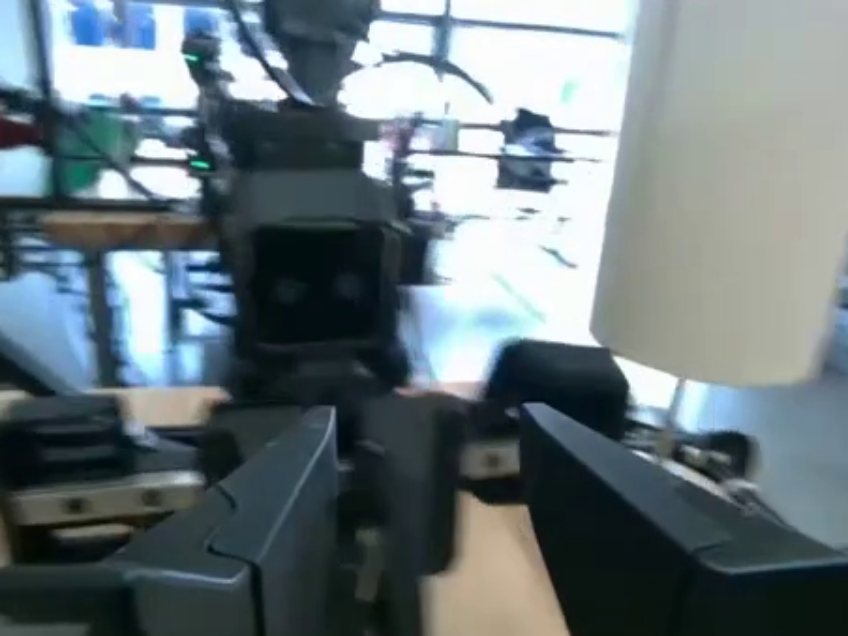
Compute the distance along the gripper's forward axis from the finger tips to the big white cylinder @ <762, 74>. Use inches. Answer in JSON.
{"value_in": 10.3}
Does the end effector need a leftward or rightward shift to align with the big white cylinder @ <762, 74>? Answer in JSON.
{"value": "right"}
